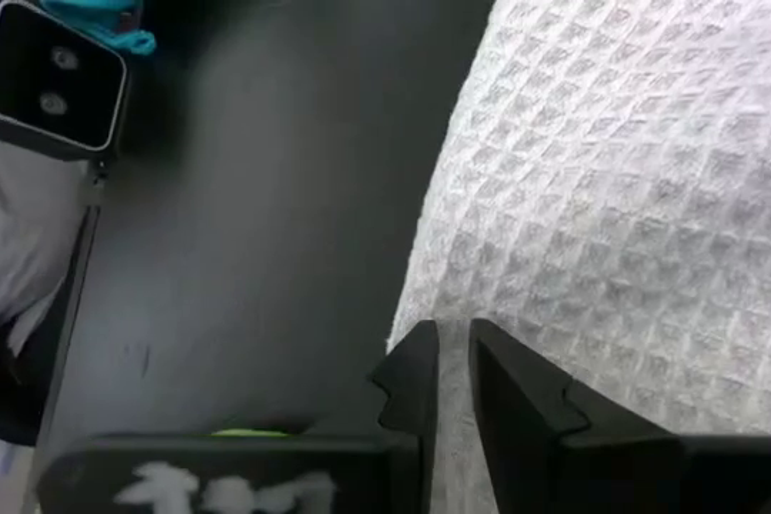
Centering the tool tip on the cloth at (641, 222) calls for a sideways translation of 37 millimeters to the right.
